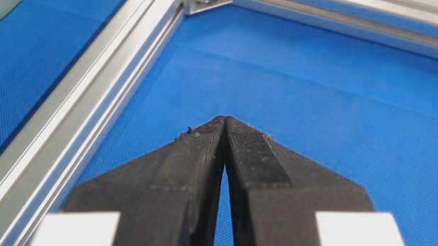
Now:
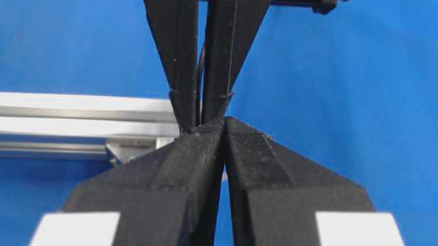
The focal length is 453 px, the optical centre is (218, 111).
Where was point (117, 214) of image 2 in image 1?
on the gripper
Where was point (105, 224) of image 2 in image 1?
on the gripper
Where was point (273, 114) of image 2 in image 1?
out of view
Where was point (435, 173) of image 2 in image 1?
out of view
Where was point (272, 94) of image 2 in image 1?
out of view
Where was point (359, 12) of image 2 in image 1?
out of view
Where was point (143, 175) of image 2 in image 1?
on the gripper
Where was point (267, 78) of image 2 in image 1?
out of view
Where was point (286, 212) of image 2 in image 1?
on the gripper
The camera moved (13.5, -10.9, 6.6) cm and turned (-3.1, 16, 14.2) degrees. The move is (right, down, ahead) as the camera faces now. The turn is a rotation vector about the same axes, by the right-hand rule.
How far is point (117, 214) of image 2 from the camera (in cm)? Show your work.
Match in image 1: it moves with the camera, so can't triangulate
Depth: about 6.9 cm
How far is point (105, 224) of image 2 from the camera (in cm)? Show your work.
Match in image 1: it moves with the camera, so can't triangulate
Depth: about 6.7 cm
